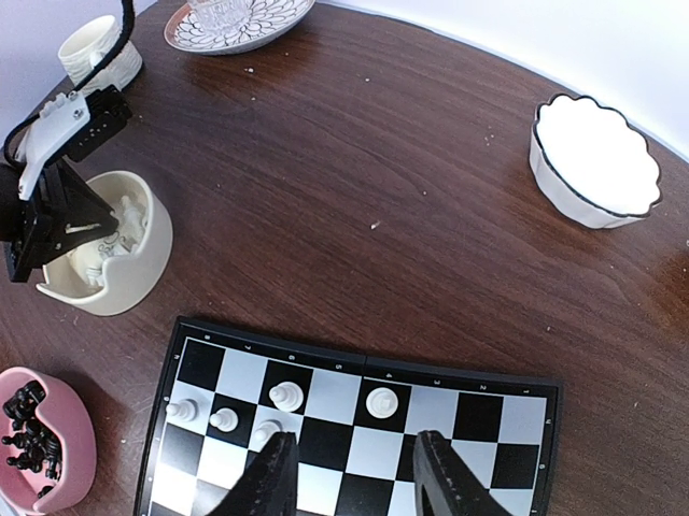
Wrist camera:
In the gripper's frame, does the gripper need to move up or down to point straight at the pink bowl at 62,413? down
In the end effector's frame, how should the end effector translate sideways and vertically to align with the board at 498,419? right: 9.6 centimeters, down: 9.6 centimeters
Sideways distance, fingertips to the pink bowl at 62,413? left: 21.9 centimeters
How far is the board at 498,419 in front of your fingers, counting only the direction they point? 8.6 centimeters
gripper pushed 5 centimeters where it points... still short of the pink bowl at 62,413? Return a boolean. true
